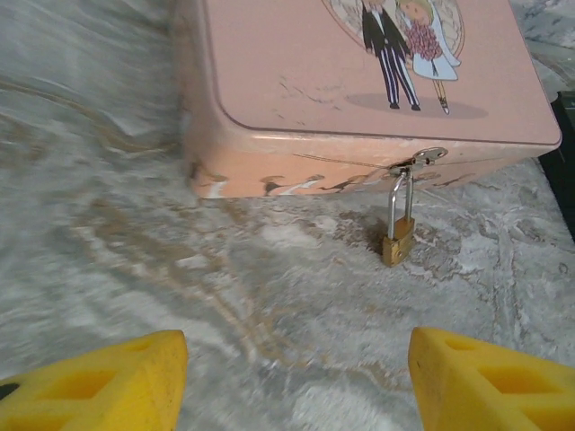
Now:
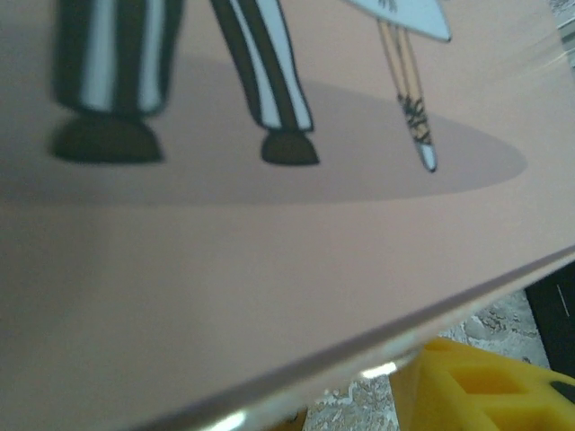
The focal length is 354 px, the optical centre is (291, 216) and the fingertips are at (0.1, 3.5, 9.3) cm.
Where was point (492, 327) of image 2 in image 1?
[532, 237]
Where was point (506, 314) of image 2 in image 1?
[545, 233]
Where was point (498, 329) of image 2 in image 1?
[537, 240]
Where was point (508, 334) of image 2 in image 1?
[546, 245]
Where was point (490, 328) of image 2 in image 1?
[530, 237]
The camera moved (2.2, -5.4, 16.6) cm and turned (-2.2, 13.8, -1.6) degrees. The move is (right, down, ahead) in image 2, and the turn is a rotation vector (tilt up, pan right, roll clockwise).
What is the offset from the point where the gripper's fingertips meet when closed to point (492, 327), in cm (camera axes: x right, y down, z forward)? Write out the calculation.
Same point in image 1: (532, 237)
Lens distortion: small
With the camera's turn undone = (532, 237) rotated by (2.2, -13.8, 1.6) degrees = (422, 226)
Shift in y = 226 - 327 = -101 px
Pixels from centre = 226 - 216 = 10 px
Depth = (focal length · move down - pixels from centre · move ahead) / shift = (354 · (-5.4) - 10 · 16.6) / (-101) = (-1911.6 - 166) / (-101) = -2077.6 / (-101) = 20.6 cm
Right of the camera ≈ 11.9 cm
Down from the camera ≈ 6.6 cm
Offset = (right, down, depth) - fingertips = (11.9, 6.6, 20.6) - (0.1, 3.5, 9.3) = (11.8, 3.1, 11.3) cm
Between the fingers? no
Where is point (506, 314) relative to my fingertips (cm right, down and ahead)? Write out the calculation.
Same point in image 1: (545, 233)
Lens distortion: small
With the camera's turn undone = (545, 233) rotated by (2.2, -13.8, 1.6) degrees = (432, 223)
Shift in y = 223 - 314 = -91 px
Pixels from centre = 223 - 216 = 7 px
Depth = (focal length · move down - pixels from centre · move ahead) / shift = (354 · (-5.4) - 7 · 16.6) / (-91) = (-1911.6 - 116.2) / (-91) = -2027.8 / (-91) = 22.3 cm
Right of the camera ≈ 13.7 cm
Down from the camera ≈ 6.3 cm
Offset = (right, down, depth) - fingertips = (13.7, 6.3, 22.3) - (0.1, 3.5, 9.3) = (13.6, 2.8, 13.0) cm
Between the fingers? no
